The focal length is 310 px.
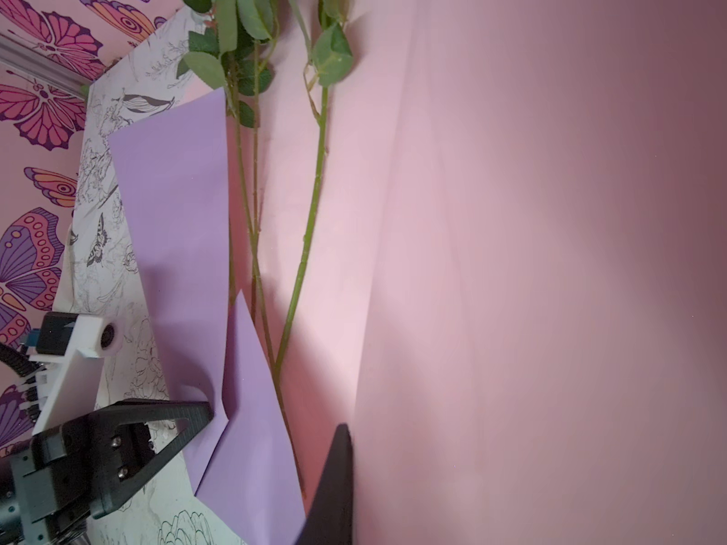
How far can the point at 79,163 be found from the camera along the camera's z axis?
61.8 centimetres

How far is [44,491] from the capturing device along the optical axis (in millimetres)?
188

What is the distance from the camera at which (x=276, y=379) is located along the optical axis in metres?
0.26

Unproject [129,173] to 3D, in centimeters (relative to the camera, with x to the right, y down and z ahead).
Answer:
(-24.5, -9.7, 30.8)

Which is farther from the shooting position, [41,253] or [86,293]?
[41,253]

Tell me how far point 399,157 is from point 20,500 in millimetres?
318

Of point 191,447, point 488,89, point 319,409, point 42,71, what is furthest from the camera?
point 42,71

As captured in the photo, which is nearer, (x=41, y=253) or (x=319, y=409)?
(x=319, y=409)

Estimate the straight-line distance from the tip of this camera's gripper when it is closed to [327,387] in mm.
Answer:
144

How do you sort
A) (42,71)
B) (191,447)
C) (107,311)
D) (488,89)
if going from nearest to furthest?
1. (488,89)
2. (191,447)
3. (107,311)
4. (42,71)

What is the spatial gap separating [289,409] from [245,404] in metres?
0.04

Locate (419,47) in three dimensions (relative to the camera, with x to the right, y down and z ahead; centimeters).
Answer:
(3.9, -15.0, 21.6)

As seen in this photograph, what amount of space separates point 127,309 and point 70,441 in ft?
0.83

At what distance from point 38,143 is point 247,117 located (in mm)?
586

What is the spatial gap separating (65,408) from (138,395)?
173 millimetres

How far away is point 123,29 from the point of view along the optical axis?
1.604 feet

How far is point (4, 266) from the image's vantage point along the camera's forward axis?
526 millimetres

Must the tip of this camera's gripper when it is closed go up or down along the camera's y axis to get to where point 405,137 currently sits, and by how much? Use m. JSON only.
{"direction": "up", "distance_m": 0.137}

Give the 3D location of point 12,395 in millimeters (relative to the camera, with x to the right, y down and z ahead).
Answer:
(-641, 210, 535)

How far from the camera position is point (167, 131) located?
29.3 centimetres

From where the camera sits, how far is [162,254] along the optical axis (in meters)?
0.29

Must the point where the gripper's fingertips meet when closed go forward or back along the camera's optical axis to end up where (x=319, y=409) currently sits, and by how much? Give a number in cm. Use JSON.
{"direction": "forward", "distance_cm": 14.1}

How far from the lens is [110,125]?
50.7 cm

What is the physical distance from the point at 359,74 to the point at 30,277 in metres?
0.72

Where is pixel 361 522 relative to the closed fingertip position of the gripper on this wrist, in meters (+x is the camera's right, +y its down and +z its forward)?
(0.005, -0.002, -0.033)

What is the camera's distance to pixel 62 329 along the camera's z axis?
229 millimetres

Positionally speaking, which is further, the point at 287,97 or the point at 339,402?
the point at 287,97
